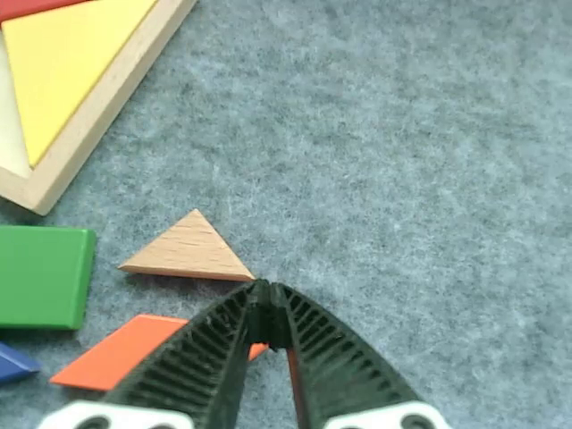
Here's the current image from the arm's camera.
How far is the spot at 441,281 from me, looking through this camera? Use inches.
roughly 5.9 in
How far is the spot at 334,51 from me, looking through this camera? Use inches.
roughly 7.1 in
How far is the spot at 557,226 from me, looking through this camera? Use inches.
roughly 6.3 in
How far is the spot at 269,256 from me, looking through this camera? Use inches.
roughly 5.9 in
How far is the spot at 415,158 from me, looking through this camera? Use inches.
roughly 6.5 in
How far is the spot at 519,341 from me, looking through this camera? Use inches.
roughly 5.7 in
